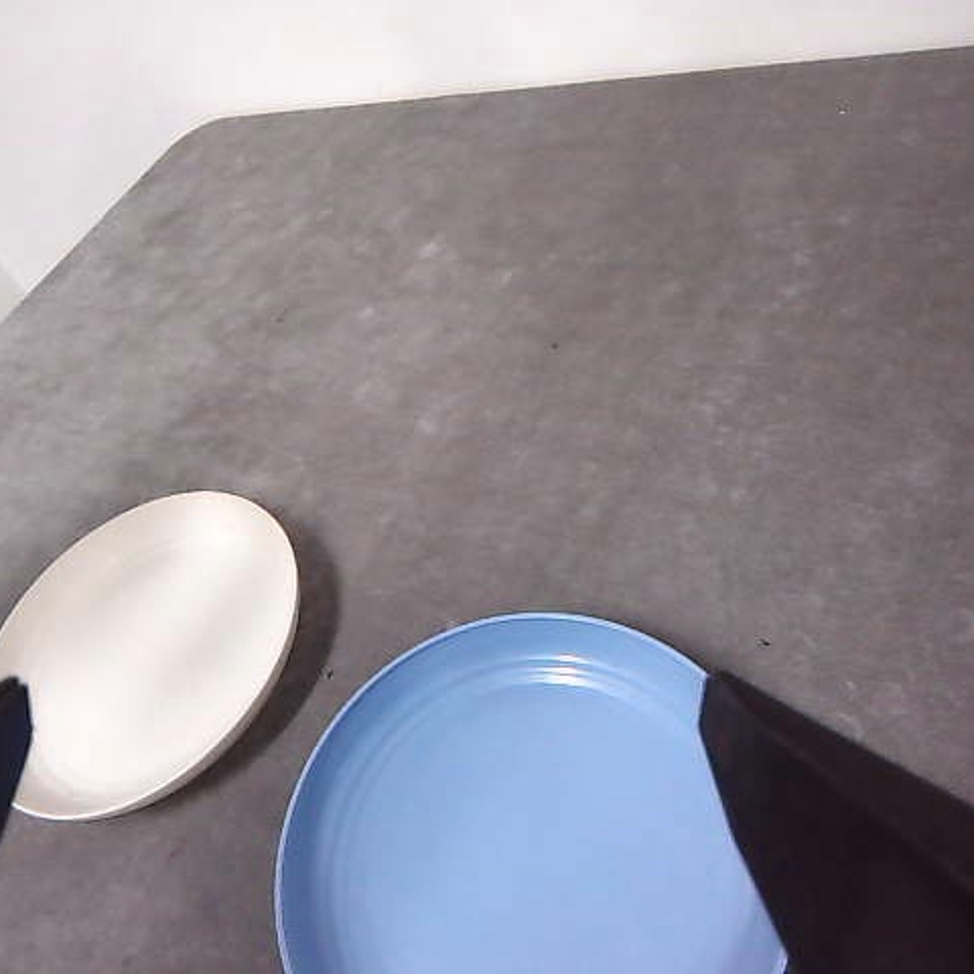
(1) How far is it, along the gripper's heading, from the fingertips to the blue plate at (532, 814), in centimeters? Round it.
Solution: 19 centimeters from the fingertips.
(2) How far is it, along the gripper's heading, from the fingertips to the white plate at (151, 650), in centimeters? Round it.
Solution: 34 centimeters from the fingertips.
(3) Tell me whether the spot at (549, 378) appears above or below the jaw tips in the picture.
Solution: The spot at (549, 378) appears above the jaw tips in the picture.
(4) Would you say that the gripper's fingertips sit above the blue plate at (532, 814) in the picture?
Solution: Yes.
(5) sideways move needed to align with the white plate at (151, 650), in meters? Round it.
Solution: 0.12 meters left to line up with the white plate at (151, 650).
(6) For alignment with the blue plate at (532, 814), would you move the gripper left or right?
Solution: I'd say right.
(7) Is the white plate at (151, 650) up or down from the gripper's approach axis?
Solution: In the end effector's frame, the vertical direction toward the white plate at (151, 650) is down.
